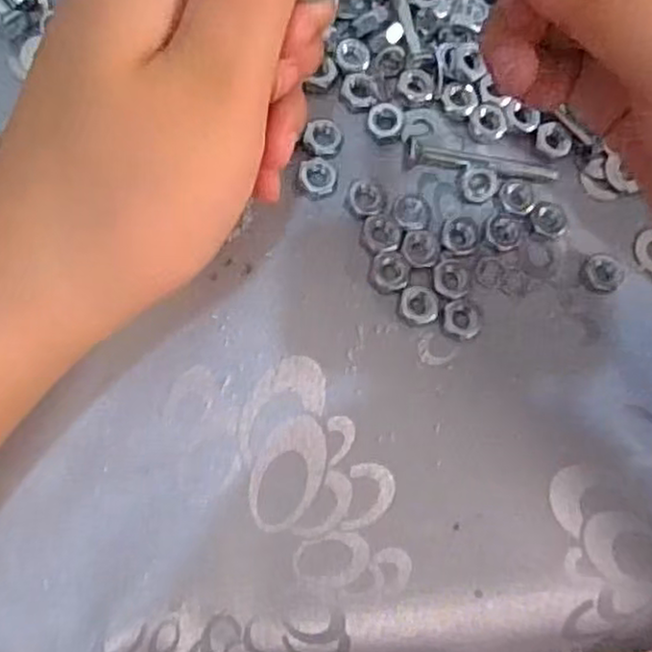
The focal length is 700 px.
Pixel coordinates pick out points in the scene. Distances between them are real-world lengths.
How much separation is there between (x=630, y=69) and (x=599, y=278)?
107 mm

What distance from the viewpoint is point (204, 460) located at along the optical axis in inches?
8.56

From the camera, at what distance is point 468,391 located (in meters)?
0.236

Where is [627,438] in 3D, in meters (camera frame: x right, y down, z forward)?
(0.103, 0.038, 0.241)

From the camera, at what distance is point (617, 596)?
0.229 metres

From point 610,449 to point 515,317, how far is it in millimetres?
54

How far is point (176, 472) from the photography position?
8.47 inches

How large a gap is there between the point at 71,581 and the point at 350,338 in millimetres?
112

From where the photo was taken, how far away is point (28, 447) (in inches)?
8.25

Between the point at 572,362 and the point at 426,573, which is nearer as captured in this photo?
the point at 426,573

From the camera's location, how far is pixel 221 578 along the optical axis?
0.210 meters

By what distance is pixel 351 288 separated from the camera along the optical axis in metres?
0.237

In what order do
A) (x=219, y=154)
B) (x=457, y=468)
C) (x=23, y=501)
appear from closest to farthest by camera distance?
1. (x=219, y=154)
2. (x=23, y=501)
3. (x=457, y=468)

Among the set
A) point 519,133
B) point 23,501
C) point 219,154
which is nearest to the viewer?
point 219,154

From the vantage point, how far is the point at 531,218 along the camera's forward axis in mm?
248

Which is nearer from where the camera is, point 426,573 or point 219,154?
point 219,154

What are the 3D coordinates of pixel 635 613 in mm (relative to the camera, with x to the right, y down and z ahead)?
(101, 94, 232)

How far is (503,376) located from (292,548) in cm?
9.0

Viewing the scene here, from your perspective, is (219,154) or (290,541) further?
(290,541)

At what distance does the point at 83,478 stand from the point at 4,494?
2.2cm

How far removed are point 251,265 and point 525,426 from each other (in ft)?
0.349

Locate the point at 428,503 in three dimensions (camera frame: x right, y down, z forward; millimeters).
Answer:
(33, 57, 225)

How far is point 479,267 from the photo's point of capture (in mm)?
245
